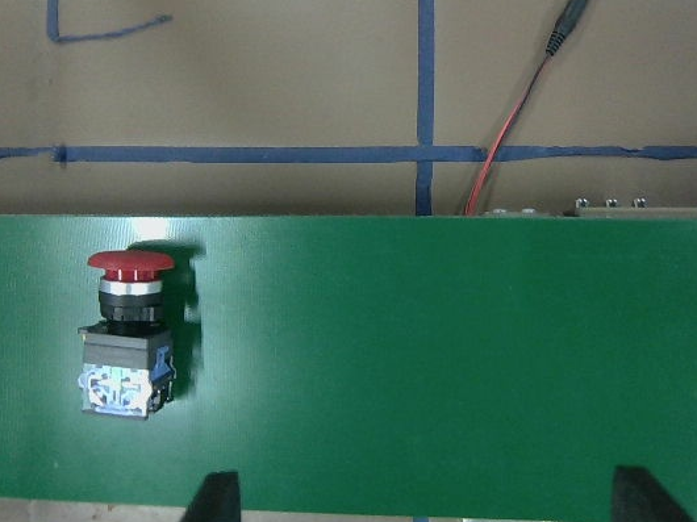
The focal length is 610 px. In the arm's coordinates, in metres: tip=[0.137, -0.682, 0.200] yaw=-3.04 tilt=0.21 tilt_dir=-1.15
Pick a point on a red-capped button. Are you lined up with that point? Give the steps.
Red-capped button: pixel (128, 266)
Going straight down, the gripper lands at: (423, 409)
Offset right in the image ≈ -0.135 m
Offset up in the image ≈ 0.070 m
Image right, in the arm's axes = (cos(yaw), sin(yaw)) = (cos(-3.04), sin(-3.04)) = (-0.995, -0.101)
Image up, in the arm's axes = (-sin(yaw), cos(yaw)) = (0.101, -0.995)
Move = offset right * image right + offset up * image up = -0.135 * (-0.995, -0.101) + 0.070 * (0.101, -0.995) = (0.141, -0.056) m
New position = tip + move = (0.137, -0.682) + (0.141, -0.056) = (0.278, -0.738) m
Distance to move = sqrt(0.141^2 + (-0.056)^2) = 0.152 m
Lined up (within 0.02 m)? 0.152 >= 0.02, so no
